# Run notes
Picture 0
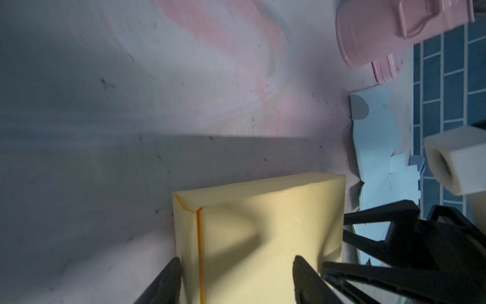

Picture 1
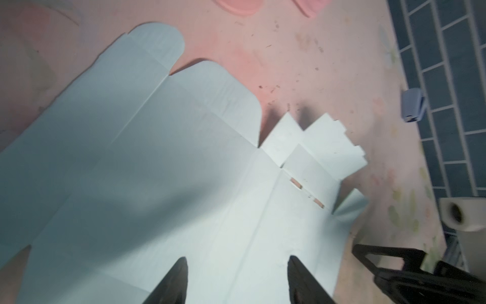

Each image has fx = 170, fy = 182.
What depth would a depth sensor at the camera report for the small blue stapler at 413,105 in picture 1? Approx. 34.6 centimetres
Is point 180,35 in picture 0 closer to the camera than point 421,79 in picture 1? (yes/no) Yes
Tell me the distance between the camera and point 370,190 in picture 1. Approx. 28.1 centimetres
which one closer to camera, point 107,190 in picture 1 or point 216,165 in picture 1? Point 107,190 in picture 1
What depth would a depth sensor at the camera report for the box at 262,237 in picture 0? Approx. 10.6 centimetres
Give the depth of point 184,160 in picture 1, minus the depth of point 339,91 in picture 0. -10.8 centimetres
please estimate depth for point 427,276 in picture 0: Approx. 10.6 centimetres
